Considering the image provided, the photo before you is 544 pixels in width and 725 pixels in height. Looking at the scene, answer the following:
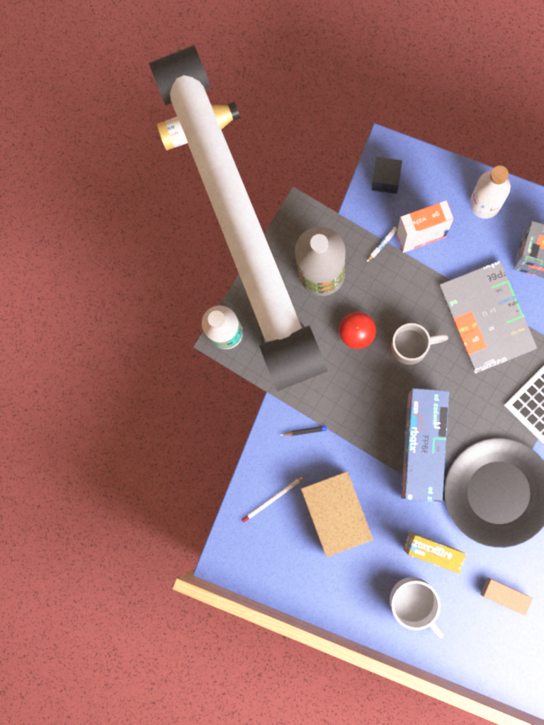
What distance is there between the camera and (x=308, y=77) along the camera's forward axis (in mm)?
3151

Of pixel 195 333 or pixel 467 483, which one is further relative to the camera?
pixel 195 333

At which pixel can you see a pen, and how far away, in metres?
[271, 500], 2.449 metres

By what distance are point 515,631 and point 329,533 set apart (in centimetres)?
39.9

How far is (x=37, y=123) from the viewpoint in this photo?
317.6 cm

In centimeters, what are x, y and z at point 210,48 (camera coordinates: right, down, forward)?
(-15.0, -77.0, 317.1)

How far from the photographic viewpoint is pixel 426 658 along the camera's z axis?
241.3 cm

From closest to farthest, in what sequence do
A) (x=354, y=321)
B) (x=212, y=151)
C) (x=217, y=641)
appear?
(x=212, y=151), (x=354, y=321), (x=217, y=641)

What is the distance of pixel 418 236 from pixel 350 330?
216 mm

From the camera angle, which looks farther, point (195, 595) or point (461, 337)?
point (461, 337)

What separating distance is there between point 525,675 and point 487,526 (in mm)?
282

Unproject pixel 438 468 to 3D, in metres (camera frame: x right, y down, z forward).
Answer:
(0.293, 0.187, 2.283)

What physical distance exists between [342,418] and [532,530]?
1.345 ft

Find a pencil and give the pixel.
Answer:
[306,431]

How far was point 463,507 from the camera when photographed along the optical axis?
242.4 centimetres

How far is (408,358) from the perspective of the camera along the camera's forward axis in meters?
2.383

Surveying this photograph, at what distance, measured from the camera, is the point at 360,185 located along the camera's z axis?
8.225ft

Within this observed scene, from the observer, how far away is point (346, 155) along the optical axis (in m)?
3.127

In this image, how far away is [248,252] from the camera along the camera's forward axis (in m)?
1.796
